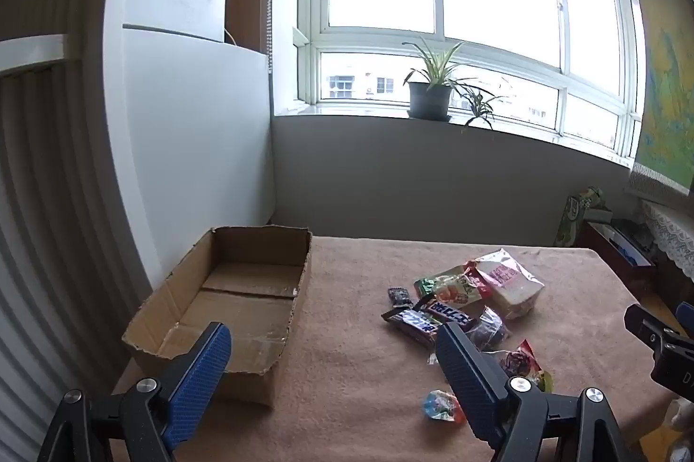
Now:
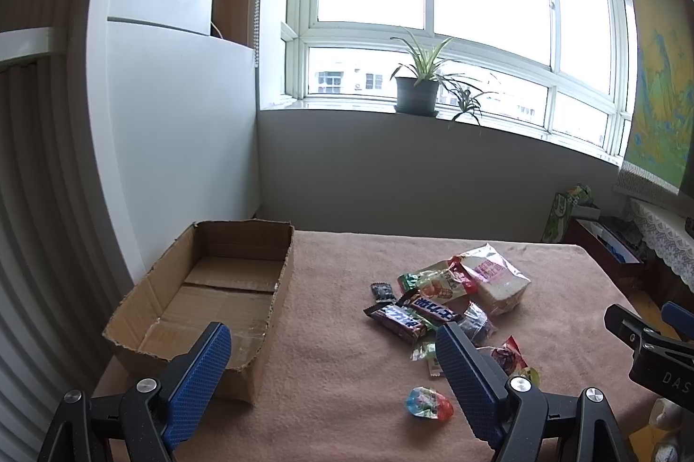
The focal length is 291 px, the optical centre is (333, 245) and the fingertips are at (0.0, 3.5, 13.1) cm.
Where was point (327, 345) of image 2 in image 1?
[346, 348]
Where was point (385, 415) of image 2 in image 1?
[402, 418]
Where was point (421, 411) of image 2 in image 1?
[438, 413]
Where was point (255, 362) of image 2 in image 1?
[276, 366]
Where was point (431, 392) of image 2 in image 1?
[448, 395]
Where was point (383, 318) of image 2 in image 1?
[400, 322]
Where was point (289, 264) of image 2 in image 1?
[308, 270]
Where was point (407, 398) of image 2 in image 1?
[424, 401]
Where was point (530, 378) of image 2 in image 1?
[541, 380]
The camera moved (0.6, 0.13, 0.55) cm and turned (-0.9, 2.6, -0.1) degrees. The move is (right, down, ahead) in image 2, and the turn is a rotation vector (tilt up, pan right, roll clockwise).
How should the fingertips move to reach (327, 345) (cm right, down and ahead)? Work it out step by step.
Same point in image 1: (346, 348)
Lens distortion: small
Without the rotation = (346, 348) rotated by (0.9, -2.6, 0.1) degrees = (333, 343)
Parallax in x = 333 − 327 = 6 px, too small to triangulate
Depth by eye ≈ 30.5 cm
Right of the camera ≈ -0.6 cm
Down from the camera ≈ 10.9 cm
Offset = (right, down, depth) − fingertips = (-0.6, 10.9, 30.5) − (0.0, 3.5, 13.1) = (-0.6, 7.4, 17.4) cm
Between the fingers? no
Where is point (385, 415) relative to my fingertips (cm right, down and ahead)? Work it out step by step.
Same point in image 1: (402, 418)
Lens distortion: too large to triangulate
Depth by eye ≈ 23.3 cm
Right of the camera ≈ 4.8 cm
Down from the camera ≈ 15.8 cm
Offset = (right, down, depth) − fingertips = (4.8, 15.8, 23.3) − (0.0, 3.5, 13.1) = (4.8, 12.3, 10.2) cm
Between the fingers? no
